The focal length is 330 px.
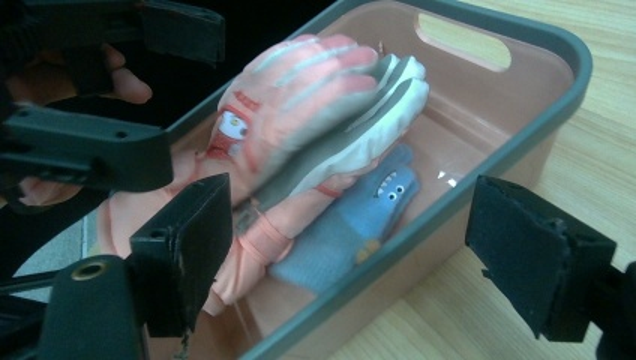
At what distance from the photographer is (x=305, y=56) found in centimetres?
18.2

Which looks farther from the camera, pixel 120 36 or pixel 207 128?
pixel 207 128

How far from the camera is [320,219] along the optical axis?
21.6 centimetres

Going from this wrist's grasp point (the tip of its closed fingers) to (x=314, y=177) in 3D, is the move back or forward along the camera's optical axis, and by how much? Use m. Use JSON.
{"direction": "forward", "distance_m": 0.073}

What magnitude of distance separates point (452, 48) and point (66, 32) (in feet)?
0.758

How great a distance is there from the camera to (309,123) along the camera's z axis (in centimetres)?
17.0

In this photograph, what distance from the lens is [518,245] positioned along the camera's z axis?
7.8 cm

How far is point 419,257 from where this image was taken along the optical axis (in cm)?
17.4

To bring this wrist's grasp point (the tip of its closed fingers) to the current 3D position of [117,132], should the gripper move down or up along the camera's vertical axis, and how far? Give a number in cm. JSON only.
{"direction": "up", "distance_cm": 2.2}

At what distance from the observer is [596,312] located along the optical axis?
6.4 centimetres

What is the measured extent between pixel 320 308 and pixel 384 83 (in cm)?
13.1

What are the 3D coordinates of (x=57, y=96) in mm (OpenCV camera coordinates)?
(-127, -41, 159)

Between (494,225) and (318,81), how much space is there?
114 mm

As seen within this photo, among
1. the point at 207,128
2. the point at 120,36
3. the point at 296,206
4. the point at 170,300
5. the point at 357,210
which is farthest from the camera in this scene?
the point at 207,128

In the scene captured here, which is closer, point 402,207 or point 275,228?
point 275,228

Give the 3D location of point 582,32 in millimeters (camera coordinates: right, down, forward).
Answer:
(215, -120, 261)

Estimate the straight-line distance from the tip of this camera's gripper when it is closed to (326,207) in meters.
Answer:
0.109

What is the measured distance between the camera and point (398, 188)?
0.727 ft

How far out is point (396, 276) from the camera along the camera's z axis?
0.175 m

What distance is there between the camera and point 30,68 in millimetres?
150

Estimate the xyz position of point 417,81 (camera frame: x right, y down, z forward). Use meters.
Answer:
(0.057, -0.056, 0.183)

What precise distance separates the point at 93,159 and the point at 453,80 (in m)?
0.241

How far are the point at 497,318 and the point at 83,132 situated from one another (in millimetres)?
209

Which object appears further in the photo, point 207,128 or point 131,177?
point 207,128

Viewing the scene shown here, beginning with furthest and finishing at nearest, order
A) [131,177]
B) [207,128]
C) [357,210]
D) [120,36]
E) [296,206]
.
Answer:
[207,128] > [357,210] > [296,206] > [120,36] > [131,177]

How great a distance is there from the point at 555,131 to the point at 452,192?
73mm

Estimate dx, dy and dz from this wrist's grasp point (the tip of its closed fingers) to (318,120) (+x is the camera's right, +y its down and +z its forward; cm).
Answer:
(-0.8, -4.0, 5.7)
